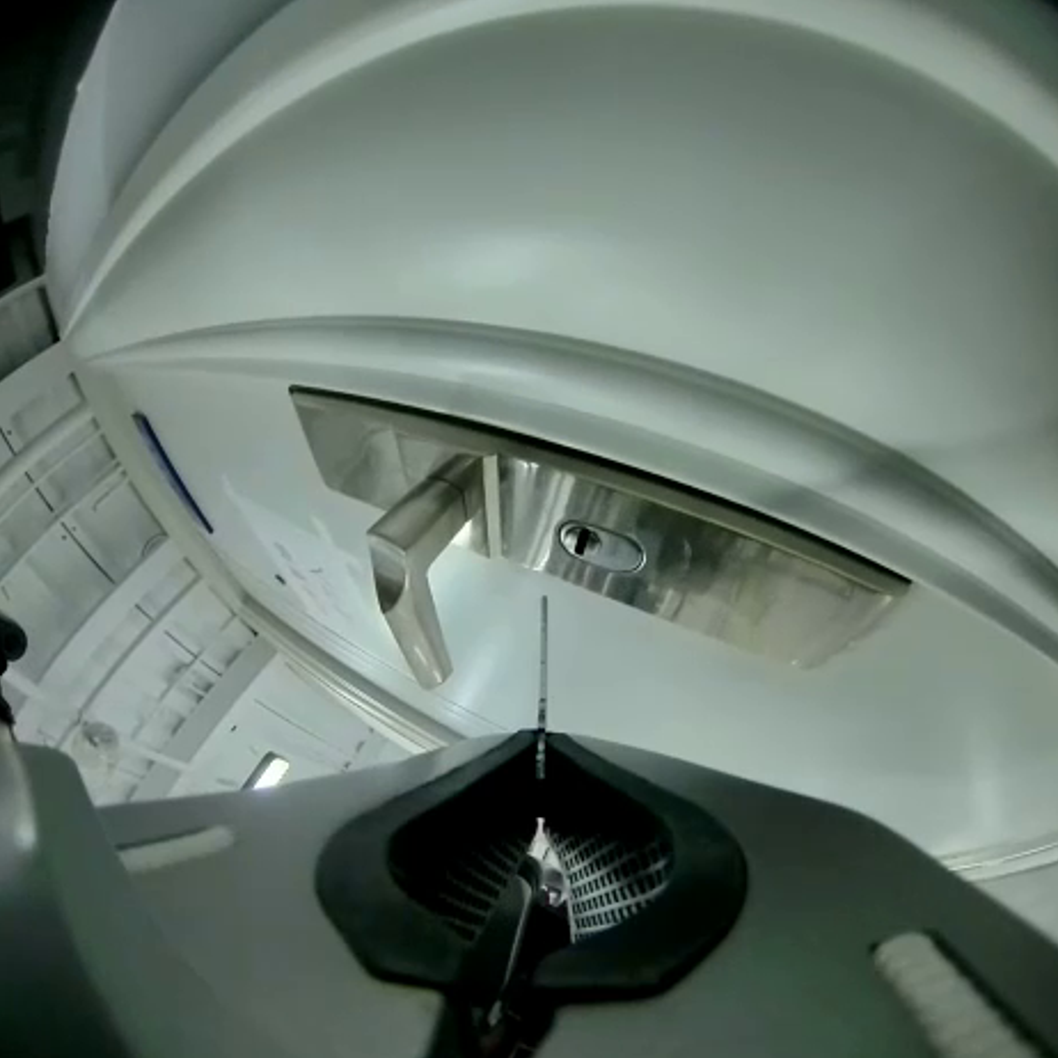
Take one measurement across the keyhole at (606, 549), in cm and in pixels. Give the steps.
Real size ≈ 3.9 cm
Opposite edges: (556, 533), (645, 562)
Apparent size = √((645 - 556)² + (562 - 533)²) = 94 px
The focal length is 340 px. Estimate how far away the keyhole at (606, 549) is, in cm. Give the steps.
Depth = focal length × real size / apparent size = 340 × 3.9 / 94 = 14.1 cm
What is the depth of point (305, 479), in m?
0.24
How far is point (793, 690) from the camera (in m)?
0.16
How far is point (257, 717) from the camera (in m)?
1.56
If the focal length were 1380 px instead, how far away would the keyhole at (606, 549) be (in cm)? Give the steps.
Depth = focal length × real size / apparent size = 1380 × 3.9 / 94 = 57.3 cm
